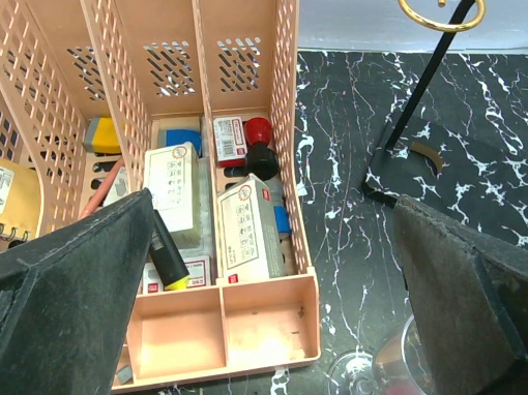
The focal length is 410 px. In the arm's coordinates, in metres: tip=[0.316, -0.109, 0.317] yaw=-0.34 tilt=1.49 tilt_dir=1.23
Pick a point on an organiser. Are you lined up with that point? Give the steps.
Organiser: pixel (149, 21)
Spot straight below the gripper: (251, 353)
Offset right in the picture ≈ -0.121 m
Offset up in the picture ≈ 0.277 m
Picture right, in the arm's axes = (cos(yaw), sin(yaw)) = (cos(-0.34), sin(-0.34)) = (0.943, -0.333)
Picture up, in the arm's axes = (-sin(yaw), cos(yaw)) = (0.333, 0.943)
Move = offset right × picture right + offset up × picture up = -0.121 × (0.943, -0.333) + 0.277 × (0.333, 0.943) = (-0.022, 0.302) m
Goal = tip + move = (0.316, -0.109) + (-0.022, 0.302) = (0.294, 0.193) m
Length of the move = √((-0.022)² + 0.302²) = 0.303 m
Lined up (within 0.02 m)? 0.303 ≥ 0.02, so no
